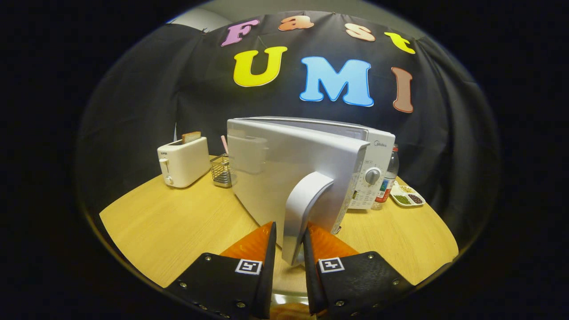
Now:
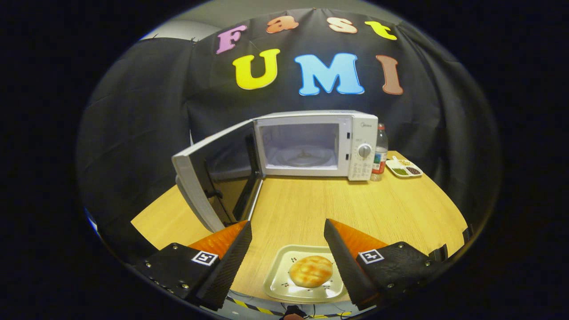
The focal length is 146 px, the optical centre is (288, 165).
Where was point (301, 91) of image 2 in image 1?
[302, 96]
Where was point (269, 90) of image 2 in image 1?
[267, 90]
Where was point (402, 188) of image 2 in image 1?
[403, 219]
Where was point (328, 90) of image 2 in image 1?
[333, 97]
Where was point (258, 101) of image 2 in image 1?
[253, 101]
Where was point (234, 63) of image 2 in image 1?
[235, 57]
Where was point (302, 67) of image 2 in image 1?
[308, 69]
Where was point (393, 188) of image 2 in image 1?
[394, 219]
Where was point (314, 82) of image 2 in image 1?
[318, 88]
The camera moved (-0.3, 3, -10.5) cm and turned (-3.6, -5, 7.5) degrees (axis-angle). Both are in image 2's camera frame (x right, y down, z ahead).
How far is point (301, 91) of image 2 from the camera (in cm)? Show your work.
Match in image 1: (302, 96)
Lens distortion: too large to triangulate
Estimated depth: about 69.6 cm
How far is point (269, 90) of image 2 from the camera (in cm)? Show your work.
Match in image 1: (267, 90)
Lens distortion: too large to triangulate
Estimated depth: about 72.5 cm
